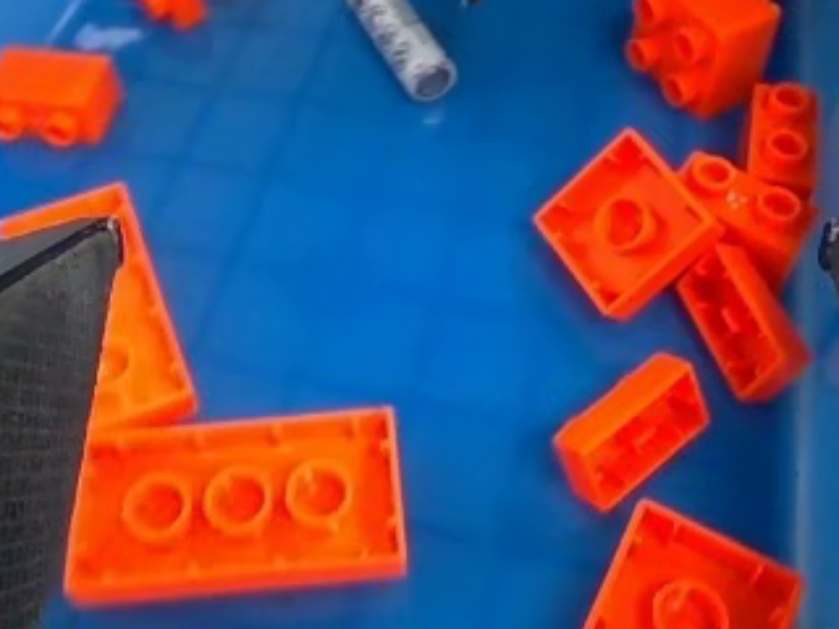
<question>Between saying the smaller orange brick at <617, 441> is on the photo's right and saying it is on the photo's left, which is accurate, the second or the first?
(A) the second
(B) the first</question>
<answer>B</answer>
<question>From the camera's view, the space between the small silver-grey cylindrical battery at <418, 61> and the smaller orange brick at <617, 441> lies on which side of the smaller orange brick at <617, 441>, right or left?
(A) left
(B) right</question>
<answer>A</answer>
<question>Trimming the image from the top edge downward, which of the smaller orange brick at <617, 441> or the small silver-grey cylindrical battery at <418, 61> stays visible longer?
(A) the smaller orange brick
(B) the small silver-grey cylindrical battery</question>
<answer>A</answer>
